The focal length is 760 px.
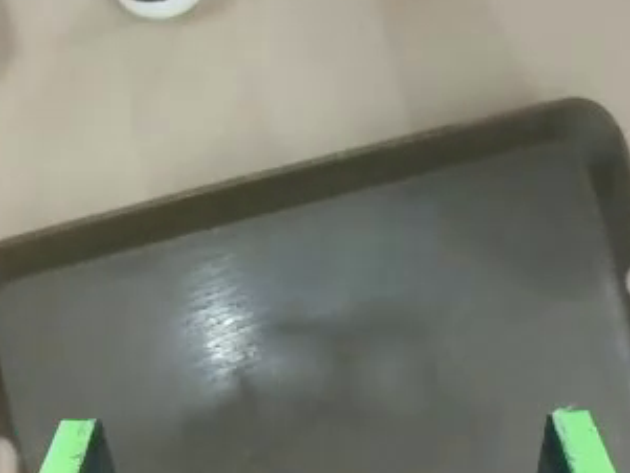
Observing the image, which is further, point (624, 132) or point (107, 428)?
point (624, 132)

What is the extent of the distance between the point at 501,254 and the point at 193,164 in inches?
7.05

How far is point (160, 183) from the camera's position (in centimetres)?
41.5

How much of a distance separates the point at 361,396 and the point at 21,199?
21.9cm

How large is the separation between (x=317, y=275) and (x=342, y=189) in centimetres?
4.9

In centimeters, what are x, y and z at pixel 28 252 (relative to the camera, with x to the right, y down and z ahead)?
(-15.3, 0.9, 38.7)

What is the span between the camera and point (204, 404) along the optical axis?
40.0cm

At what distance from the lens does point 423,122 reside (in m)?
0.428

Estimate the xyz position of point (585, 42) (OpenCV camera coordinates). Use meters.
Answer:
(0.167, -0.120, 0.440)

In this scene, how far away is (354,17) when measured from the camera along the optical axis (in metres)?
0.433

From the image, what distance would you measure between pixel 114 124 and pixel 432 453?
0.838 feet

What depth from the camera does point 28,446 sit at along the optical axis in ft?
1.284

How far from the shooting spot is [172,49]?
425 mm

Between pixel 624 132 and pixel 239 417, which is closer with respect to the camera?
pixel 239 417

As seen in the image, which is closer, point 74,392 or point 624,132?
point 74,392

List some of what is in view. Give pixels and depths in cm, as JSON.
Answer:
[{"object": "dark trays", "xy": [319, 369], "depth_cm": 40.5}]

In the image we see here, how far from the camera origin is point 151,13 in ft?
1.378

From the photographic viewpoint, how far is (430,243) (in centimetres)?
41.6
